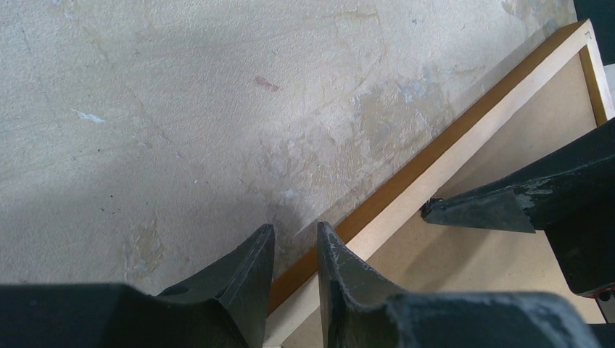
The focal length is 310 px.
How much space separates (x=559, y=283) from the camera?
0.262m

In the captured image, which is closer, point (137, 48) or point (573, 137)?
point (137, 48)

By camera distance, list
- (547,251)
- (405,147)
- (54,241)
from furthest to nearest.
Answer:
(547,251) → (405,147) → (54,241)

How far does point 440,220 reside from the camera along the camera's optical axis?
0.584 feet

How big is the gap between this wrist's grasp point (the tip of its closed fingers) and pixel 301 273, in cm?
2.3

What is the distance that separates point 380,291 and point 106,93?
12.3 cm

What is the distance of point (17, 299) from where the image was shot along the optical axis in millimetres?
32

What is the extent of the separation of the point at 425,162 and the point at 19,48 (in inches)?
7.41

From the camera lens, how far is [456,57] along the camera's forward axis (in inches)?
8.01

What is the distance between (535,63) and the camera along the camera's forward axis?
0.726 feet

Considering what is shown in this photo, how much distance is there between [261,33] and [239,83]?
0.027 metres

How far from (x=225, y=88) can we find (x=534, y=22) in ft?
0.814

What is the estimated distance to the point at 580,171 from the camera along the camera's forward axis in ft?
0.459

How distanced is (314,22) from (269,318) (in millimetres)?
146

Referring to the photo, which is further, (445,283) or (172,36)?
(445,283)

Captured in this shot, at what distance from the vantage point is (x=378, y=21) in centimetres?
17.5

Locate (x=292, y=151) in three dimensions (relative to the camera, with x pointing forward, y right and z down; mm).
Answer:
(155, -10, -13)

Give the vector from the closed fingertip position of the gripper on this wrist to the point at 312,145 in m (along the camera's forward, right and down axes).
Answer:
(0.012, 0.008, -0.041)

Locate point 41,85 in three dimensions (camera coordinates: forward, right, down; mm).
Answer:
(112, -98, -33)

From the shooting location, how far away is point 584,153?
5.55 inches

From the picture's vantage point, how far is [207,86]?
137 mm

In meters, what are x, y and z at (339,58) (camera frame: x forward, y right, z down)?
(0.165, 0.014, -0.063)

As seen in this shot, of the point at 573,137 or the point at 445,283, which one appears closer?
the point at 445,283

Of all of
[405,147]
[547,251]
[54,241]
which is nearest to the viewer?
[54,241]

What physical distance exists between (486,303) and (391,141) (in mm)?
157

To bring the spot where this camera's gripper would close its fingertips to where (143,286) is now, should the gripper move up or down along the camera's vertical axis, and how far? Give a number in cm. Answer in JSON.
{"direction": "down", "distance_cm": 2.0}

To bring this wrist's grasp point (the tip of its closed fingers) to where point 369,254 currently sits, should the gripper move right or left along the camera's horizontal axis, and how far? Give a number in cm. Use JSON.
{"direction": "right", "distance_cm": 3.7}
